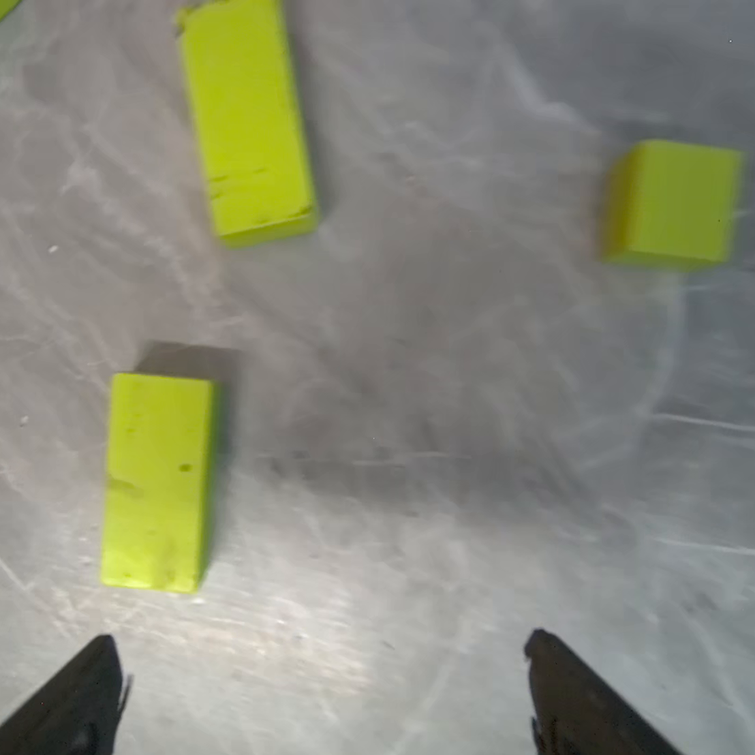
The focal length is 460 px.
### For a student exercise: find the displacement, in the gripper frame, from the fingertips to the small green cube near (674, 204).
Head 4.0 inches right, 3.0 inches up and 3.2 inches forward.

